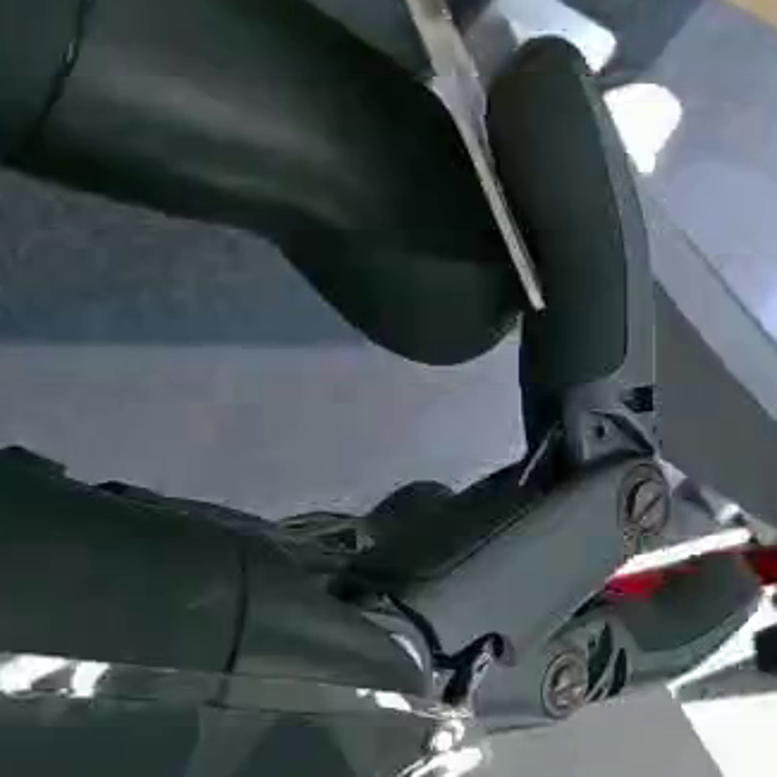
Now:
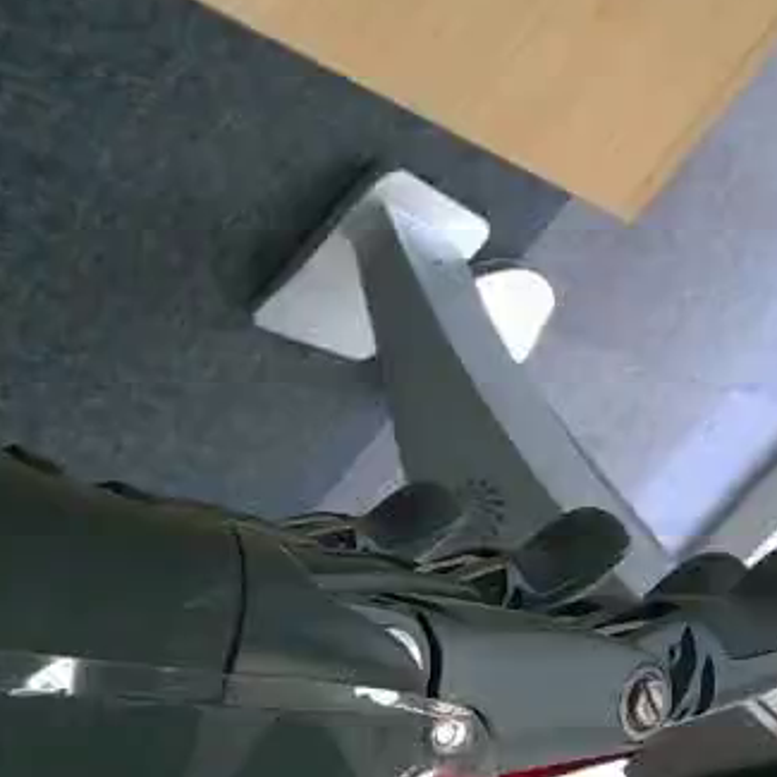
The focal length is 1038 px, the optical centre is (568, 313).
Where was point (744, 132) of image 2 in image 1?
out of view
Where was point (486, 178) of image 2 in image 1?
out of view
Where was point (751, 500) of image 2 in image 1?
out of view
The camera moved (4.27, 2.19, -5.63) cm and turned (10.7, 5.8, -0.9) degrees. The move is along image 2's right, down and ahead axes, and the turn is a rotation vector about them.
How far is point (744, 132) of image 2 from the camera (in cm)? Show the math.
Same point in image 1: out of view, so can't triangulate
Depth by eye ≈ 212.9 cm
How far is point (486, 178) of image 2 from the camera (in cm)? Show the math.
Same point in image 1: out of view, so can't triangulate
Depth by eye ≈ 170.0 cm
